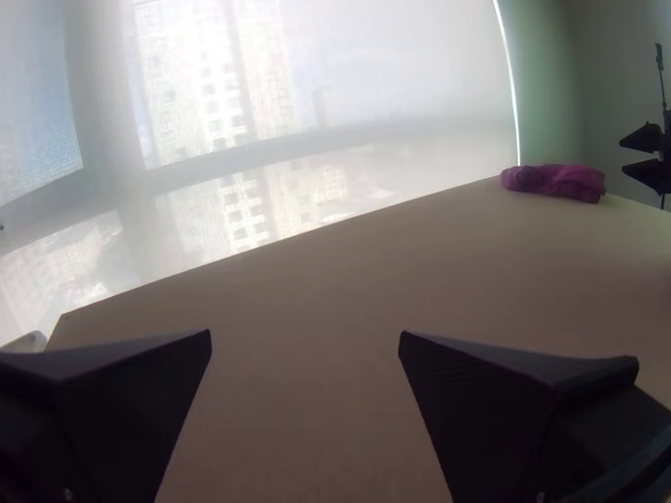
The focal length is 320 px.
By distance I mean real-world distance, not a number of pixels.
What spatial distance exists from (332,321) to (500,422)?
0.246 metres

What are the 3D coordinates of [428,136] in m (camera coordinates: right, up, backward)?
(0.286, 0.346, -0.904)

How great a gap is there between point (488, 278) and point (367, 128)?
1.949 feet

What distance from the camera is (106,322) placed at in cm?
32.1

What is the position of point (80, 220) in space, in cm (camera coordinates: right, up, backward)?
(-54.4, 7.1, -53.0)

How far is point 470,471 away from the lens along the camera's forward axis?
2.52 inches

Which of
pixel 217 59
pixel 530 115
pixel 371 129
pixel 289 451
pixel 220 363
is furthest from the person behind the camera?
pixel 530 115

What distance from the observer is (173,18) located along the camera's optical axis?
487mm

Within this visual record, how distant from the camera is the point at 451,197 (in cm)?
63.5

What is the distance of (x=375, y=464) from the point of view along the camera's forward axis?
6.23 inches

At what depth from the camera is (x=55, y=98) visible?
41.5 cm

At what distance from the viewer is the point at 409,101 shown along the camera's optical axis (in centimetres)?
83.6

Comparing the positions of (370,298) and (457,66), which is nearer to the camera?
(370,298)

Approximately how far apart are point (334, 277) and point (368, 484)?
25.5 cm

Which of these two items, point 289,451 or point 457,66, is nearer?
point 289,451

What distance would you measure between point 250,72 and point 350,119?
281 millimetres

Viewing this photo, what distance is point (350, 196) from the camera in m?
0.840

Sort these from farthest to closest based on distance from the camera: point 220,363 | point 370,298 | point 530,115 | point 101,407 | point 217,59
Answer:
point 530,115
point 217,59
point 370,298
point 220,363
point 101,407

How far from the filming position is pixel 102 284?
1.940 ft

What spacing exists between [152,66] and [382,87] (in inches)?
22.74

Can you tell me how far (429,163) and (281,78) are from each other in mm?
506

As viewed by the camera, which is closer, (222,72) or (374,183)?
(222,72)

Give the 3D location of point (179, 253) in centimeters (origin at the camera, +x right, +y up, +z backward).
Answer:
(-35.3, -0.4, -67.1)
